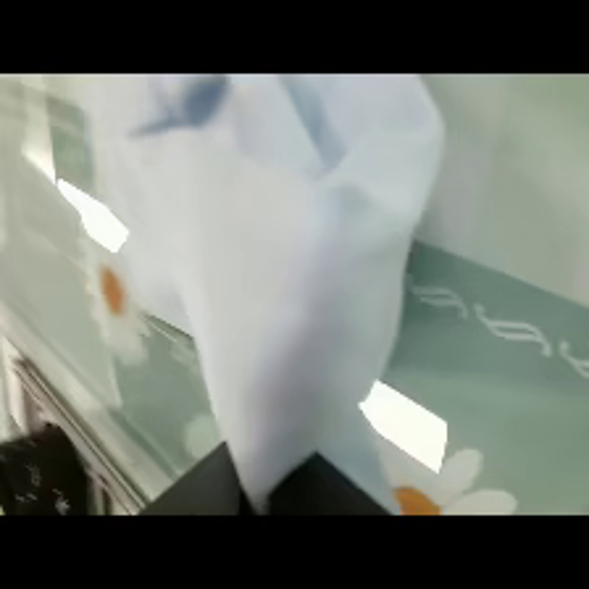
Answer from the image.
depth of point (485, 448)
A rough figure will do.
238 mm
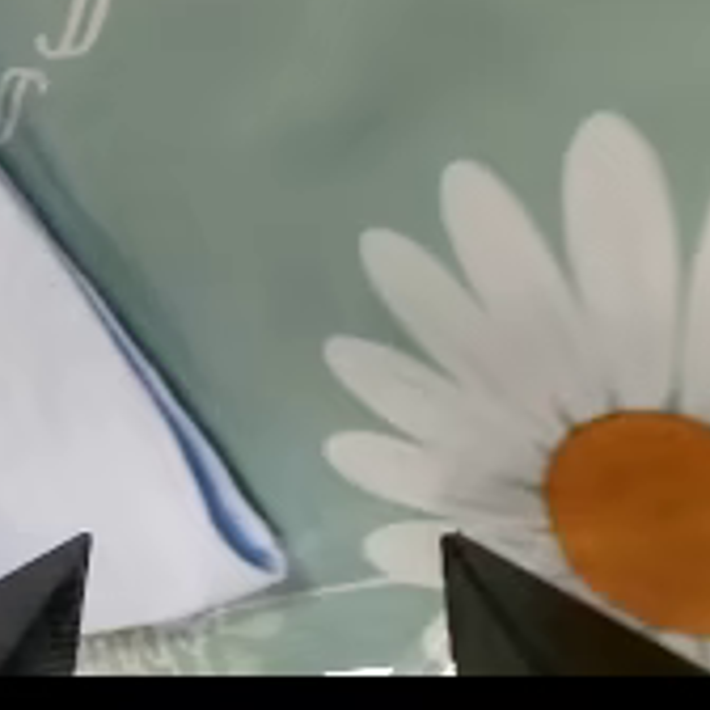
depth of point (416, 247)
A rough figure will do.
149 mm
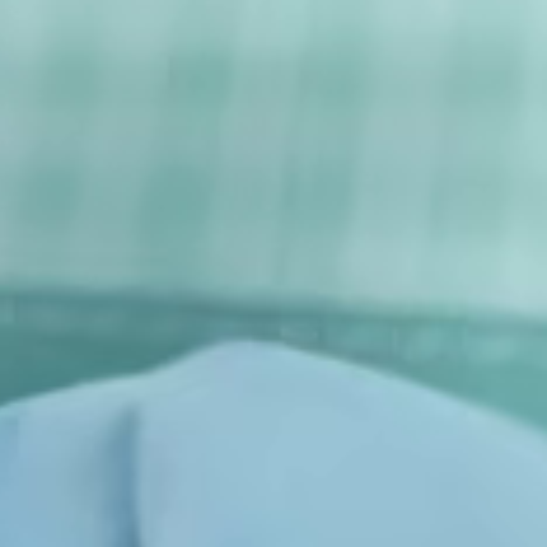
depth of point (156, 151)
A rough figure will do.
603 mm
